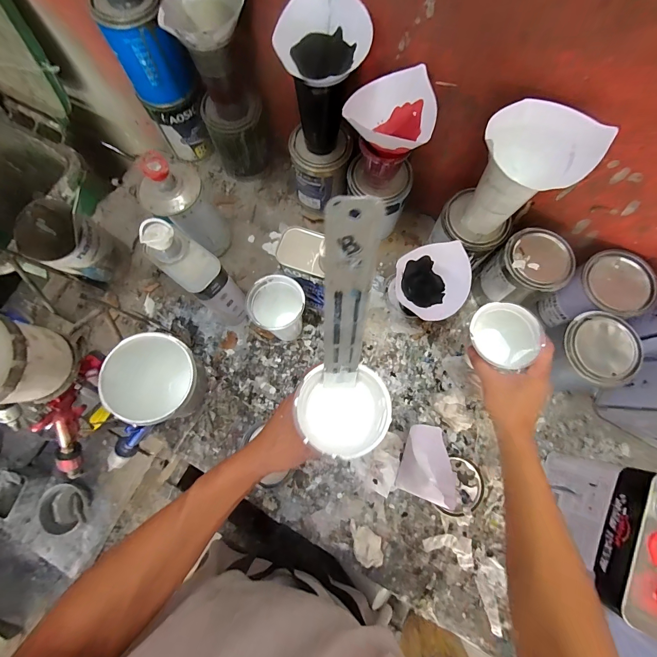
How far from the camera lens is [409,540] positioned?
53.4 cm

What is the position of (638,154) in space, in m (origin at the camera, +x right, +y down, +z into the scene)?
(0.367, -0.206, 0.395)

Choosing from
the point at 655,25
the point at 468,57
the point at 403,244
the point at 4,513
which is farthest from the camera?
the point at 4,513

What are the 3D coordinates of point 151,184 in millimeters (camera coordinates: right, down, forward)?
(-264, -215, 498)

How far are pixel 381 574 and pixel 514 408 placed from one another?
0.34m

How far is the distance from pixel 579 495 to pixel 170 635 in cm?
51.9

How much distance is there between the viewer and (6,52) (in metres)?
0.81

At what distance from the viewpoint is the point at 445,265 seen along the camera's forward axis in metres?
0.53

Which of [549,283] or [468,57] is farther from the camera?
[549,283]

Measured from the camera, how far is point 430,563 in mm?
526

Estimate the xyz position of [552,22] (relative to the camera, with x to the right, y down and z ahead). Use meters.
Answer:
(0.220, -0.301, 0.328)

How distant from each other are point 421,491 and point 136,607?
1.137 ft

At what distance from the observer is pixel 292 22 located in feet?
1.35

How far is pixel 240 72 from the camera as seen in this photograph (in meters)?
0.53

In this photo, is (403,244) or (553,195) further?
(403,244)

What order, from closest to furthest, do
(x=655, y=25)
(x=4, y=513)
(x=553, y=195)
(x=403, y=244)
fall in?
(x=655, y=25), (x=553, y=195), (x=403, y=244), (x=4, y=513)

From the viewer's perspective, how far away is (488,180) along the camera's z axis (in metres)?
0.42

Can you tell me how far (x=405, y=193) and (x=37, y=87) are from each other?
1.01 m

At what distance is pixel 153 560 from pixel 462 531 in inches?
17.64

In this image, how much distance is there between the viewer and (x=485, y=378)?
1.404 feet

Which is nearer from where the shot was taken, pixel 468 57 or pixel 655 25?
pixel 655 25

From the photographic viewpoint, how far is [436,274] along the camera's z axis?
55.5cm

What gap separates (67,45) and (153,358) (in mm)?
849
